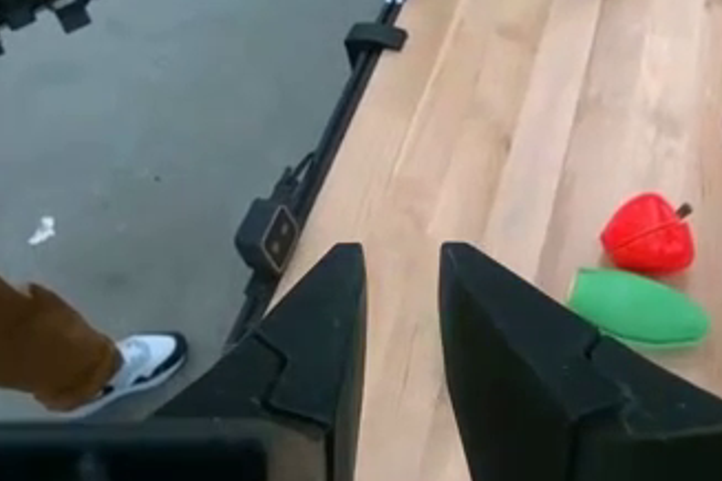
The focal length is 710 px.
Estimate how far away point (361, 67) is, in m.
0.726
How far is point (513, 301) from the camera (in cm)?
8.3
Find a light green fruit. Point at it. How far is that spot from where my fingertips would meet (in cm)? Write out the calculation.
Where the fingertips would meet: at (411, 269), depth ~ 10.9 cm
Light green fruit: at (636, 307), depth ~ 46.6 cm
Ahead = object depth - fingertip depth = 46.6 - 10.9 = 35.7 cm
Right of the fingertips ~ 18.4 cm
Down from the fingertips ~ 8.7 cm
Distance = sqrt(ahead**2 + right**2 + down**2) = sqrt(35.7**2 + 18.4**2 + 8.7**2) = 41.1 cm
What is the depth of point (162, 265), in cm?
170.9
